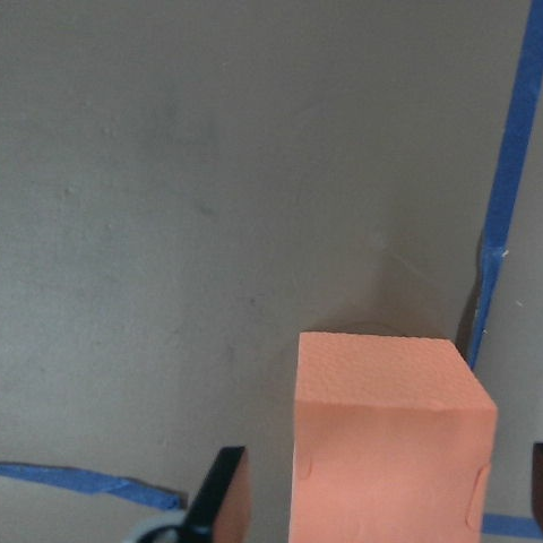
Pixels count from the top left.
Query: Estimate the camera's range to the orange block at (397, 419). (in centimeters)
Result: Its depth is about 14.9 centimeters.
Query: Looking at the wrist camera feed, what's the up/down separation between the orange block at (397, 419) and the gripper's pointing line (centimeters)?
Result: Move 1.8 centimeters up.
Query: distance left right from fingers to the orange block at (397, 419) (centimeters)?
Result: About 0.2 centimeters to the right.
